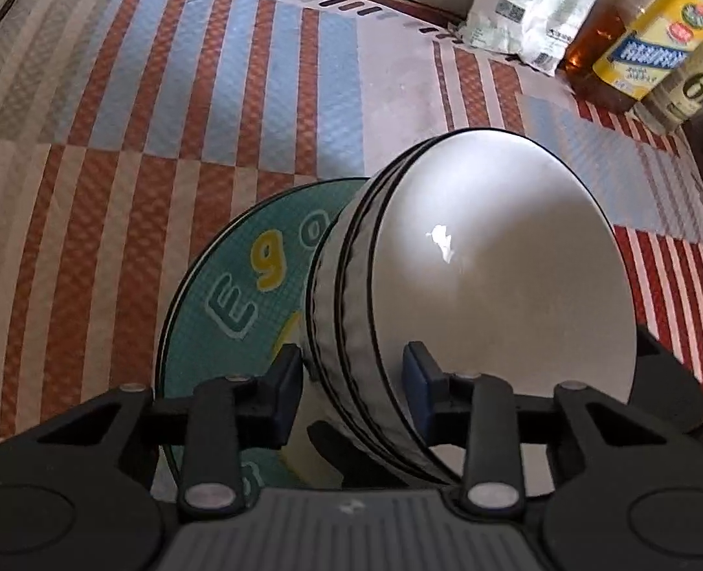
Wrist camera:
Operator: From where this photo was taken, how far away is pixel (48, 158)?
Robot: around 21.7 cm
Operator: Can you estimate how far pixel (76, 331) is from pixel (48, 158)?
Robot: around 9.8 cm
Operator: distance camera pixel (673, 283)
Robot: around 35.9 cm
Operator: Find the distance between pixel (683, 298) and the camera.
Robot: around 35.9 cm
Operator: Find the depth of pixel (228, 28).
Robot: around 28.7 cm
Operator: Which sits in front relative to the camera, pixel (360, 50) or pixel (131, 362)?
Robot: pixel (131, 362)
